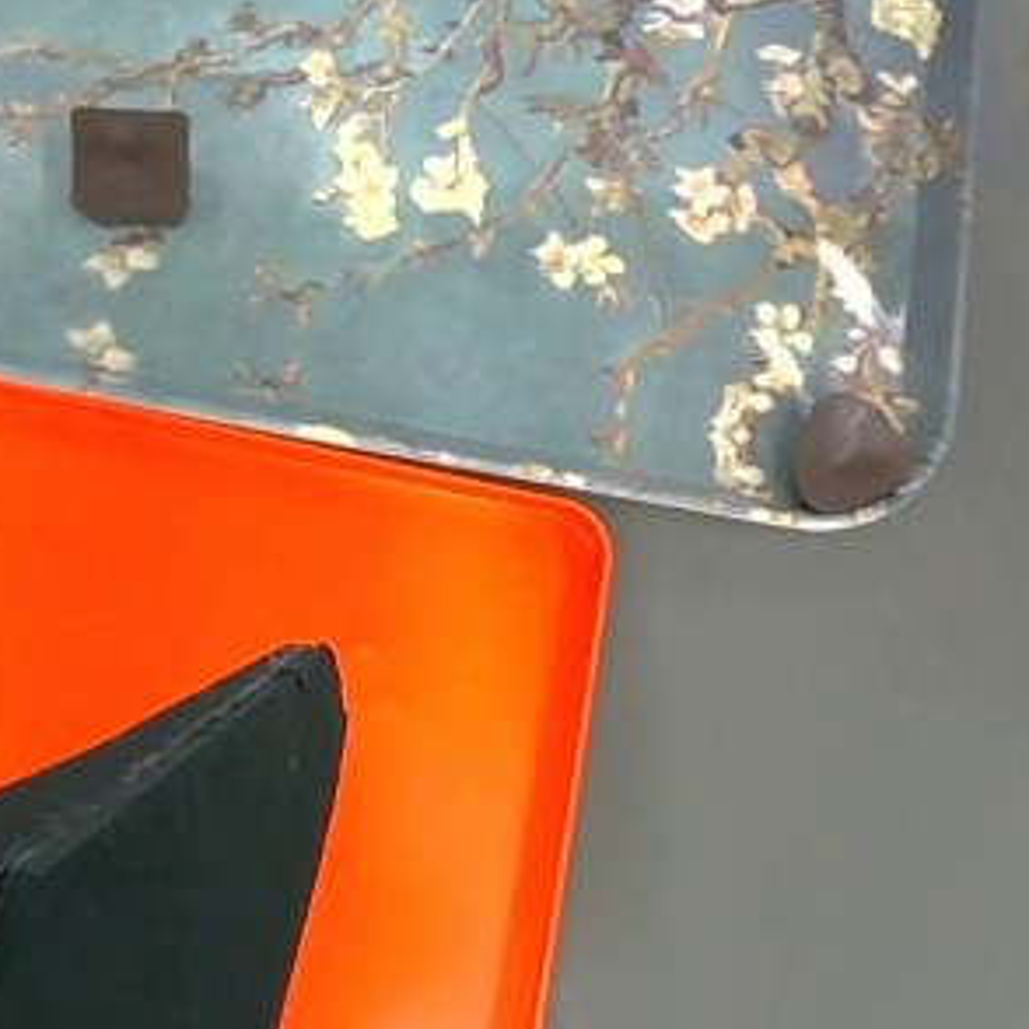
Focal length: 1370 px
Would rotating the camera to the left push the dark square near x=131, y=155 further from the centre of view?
no
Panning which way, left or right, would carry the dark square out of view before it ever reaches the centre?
right
